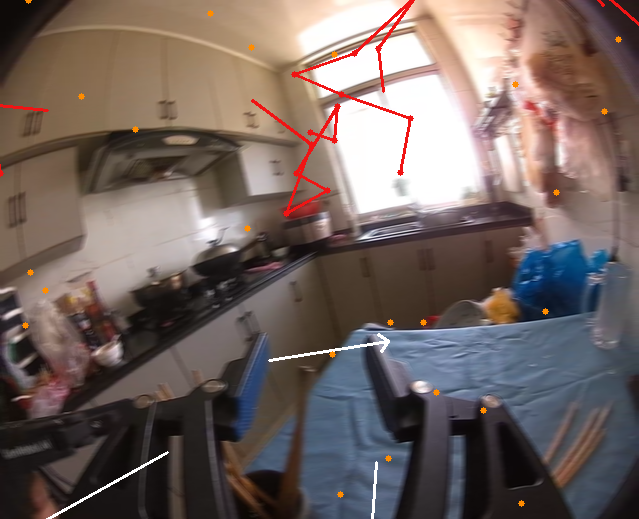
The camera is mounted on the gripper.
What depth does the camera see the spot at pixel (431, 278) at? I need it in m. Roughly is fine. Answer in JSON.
{"result_m": 1.3}

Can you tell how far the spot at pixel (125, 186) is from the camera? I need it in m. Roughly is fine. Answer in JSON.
{"result_m": 1.0}

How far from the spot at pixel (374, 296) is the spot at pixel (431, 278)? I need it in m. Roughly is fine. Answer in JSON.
{"result_m": 0.4}

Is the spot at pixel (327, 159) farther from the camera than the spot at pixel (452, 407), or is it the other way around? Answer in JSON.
{"result": "spot at pixel (327, 159)"}

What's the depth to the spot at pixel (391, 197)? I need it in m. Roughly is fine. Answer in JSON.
{"result_m": 1.9}

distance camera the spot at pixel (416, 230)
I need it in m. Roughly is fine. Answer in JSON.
{"result_m": 1.4}

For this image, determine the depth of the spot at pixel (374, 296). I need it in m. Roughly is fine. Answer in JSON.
{"result_m": 1.6}

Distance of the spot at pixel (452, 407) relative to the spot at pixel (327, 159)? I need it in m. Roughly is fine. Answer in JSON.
{"result_m": 2.2}

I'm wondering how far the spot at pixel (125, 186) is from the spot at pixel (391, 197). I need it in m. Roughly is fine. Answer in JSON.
{"result_m": 1.9}

